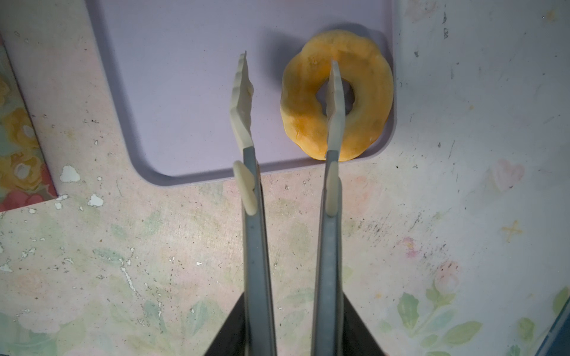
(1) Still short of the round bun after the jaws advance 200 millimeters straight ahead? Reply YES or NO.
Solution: NO
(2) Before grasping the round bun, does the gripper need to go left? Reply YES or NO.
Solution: NO
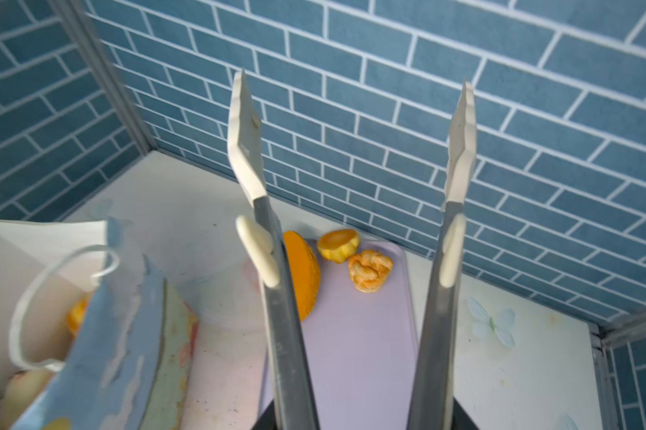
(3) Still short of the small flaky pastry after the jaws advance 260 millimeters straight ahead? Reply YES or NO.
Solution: YES
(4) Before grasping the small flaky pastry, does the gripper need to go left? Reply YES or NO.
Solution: NO
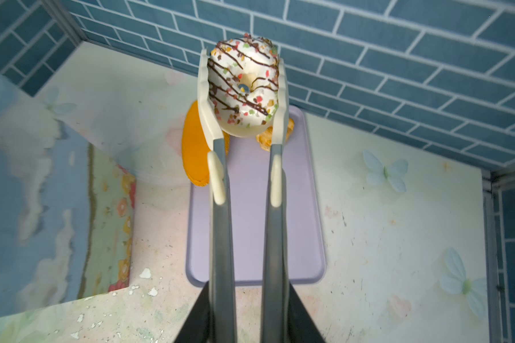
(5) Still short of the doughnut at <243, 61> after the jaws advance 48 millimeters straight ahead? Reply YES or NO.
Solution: YES
